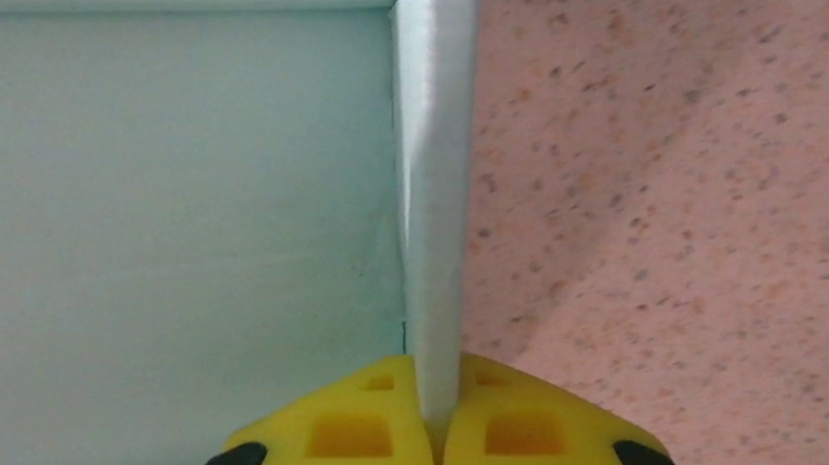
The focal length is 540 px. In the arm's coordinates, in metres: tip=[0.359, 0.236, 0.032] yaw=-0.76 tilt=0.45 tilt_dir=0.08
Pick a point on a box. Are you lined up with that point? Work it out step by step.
Box: pixel (231, 34)
Going straight down, the gripper lands at: (413, 346)
Offset right in the picture ≈ -0.031 m
Offset up in the picture ≈ 0.060 m
Picture right, in the arm's axes = (cos(yaw), sin(yaw)) = (cos(-0.76), sin(-0.76)) = (0.725, -0.689)
Picture up, in the arm's axes = (-sin(yaw), cos(yaw)) = (0.689, 0.725)
Move = offset right × picture right + offset up × picture up = -0.031 × (0.725, -0.689) + 0.060 × (0.689, 0.725) = (0.019, 0.065) m
New position = tip + move = (0.359, 0.236) + (0.019, 0.065) = (0.378, 0.301) m
Distance to move = √(0.019² + 0.065²) = 0.068 m
Lined up (within 0.02 m)? 0.068 ≥ 0.02, so no
